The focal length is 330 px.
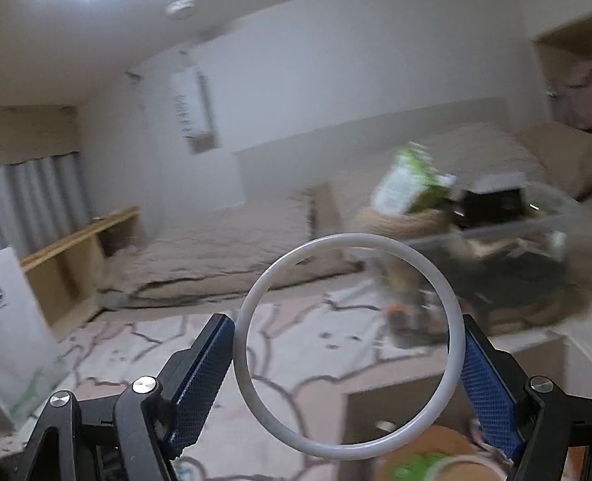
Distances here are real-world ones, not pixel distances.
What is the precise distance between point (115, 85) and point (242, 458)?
62.64 inches

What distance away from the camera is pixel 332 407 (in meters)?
0.444

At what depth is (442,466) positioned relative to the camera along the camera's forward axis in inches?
8.38

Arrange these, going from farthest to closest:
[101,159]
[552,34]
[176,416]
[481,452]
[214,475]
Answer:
[101,159]
[552,34]
[214,475]
[481,452]
[176,416]

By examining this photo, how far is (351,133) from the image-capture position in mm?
1215

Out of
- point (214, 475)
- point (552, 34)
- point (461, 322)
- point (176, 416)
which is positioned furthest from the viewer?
point (552, 34)

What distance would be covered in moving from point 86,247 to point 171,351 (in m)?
0.725

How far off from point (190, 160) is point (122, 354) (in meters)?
0.873

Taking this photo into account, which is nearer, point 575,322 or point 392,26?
point 575,322

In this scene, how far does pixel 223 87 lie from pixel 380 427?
4.256ft

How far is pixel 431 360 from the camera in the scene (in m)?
0.466

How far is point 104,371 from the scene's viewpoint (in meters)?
0.683

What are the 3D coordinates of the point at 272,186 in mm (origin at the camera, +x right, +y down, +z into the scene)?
(-98, -222, 1328)

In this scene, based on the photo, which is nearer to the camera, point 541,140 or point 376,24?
point 541,140

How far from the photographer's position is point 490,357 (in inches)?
2.95

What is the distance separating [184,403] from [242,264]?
35.97 inches

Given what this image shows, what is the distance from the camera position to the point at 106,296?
1.065 metres

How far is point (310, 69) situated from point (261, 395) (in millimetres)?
1141

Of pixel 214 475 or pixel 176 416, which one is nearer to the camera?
pixel 176 416

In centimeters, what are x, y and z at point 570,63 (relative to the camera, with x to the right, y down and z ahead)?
(119.5, -80.6, 90.6)

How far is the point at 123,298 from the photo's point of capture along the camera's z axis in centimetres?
103.4

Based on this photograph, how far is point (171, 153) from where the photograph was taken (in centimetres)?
134.6

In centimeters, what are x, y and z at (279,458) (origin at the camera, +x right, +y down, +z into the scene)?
(-3.3, 29.4, 37.2)
